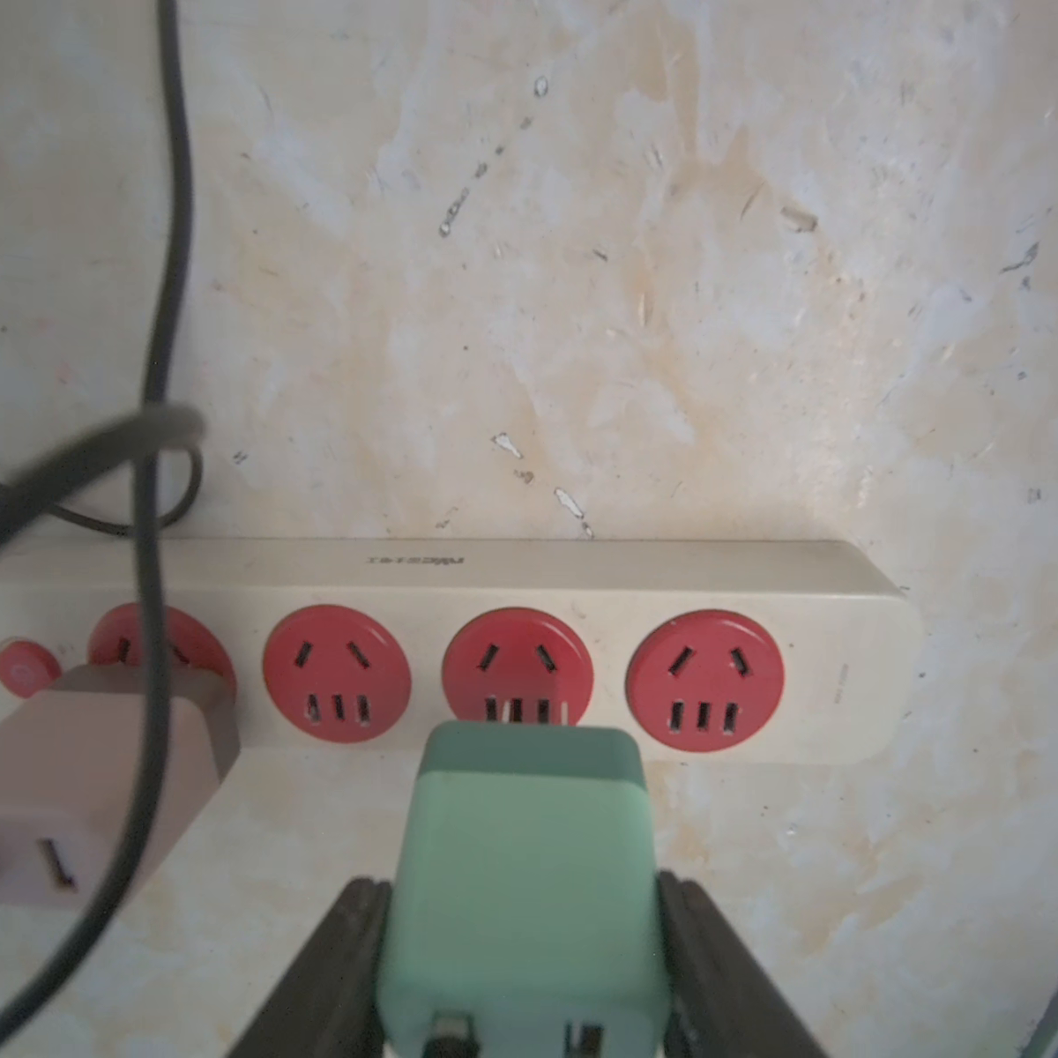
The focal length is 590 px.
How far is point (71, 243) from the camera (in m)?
0.138
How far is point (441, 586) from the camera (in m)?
0.137
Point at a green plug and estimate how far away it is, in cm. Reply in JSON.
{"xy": [522, 964], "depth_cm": 7.5}
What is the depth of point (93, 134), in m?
0.129
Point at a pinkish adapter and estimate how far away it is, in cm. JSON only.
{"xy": [34, 795], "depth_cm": 10.9}
